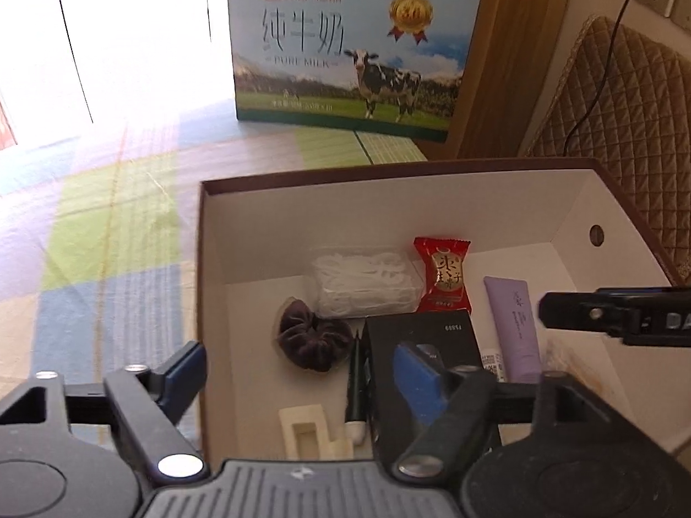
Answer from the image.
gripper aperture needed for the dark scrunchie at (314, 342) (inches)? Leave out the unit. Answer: 2.0
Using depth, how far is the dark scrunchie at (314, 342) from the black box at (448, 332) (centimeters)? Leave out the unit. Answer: 9.4
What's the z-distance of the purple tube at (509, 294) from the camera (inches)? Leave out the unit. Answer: 12.8
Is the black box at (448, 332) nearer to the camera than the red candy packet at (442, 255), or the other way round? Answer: black box
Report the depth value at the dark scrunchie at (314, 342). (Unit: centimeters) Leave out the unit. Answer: 27.6
